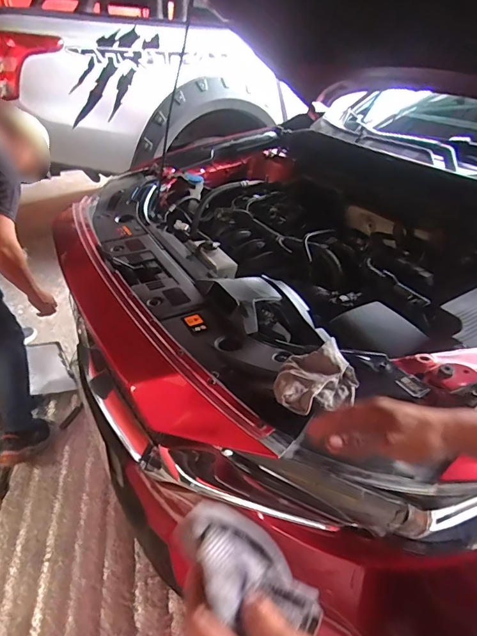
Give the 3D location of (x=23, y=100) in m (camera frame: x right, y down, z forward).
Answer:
(-1.082, -1.092, 2.086)

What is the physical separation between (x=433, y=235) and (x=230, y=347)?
0.736 metres

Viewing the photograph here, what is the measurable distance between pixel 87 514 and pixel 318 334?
1098 millimetres

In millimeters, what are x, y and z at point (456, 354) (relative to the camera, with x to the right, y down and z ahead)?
(389, 66, 741)

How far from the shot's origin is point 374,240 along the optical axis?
128.0 cm

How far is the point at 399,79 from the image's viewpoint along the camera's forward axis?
1.442m

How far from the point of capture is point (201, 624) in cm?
30.7

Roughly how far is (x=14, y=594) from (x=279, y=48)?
6.613ft

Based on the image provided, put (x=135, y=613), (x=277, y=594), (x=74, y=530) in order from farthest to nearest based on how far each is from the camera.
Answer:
(x=74, y=530)
(x=135, y=613)
(x=277, y=594)

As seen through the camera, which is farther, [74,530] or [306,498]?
[74,530]

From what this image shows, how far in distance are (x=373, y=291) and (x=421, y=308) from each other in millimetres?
118

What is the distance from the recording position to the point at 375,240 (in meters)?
1.280

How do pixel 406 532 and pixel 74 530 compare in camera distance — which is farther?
pixel 74 530

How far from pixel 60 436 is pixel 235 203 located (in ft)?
3.909

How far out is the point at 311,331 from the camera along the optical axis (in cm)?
86.8

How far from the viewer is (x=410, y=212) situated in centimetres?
132.1

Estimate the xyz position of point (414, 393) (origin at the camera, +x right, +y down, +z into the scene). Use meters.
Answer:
(0.279, 0.120, 0.660)

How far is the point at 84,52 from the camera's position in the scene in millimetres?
2043

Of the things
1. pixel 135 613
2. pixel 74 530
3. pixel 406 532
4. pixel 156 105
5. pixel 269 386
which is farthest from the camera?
pixel 156 105

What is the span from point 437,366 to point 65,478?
55.94 inches

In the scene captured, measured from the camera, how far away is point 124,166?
2.448 m

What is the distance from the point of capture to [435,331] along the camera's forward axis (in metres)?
0.882

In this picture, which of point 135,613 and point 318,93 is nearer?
point 135,613
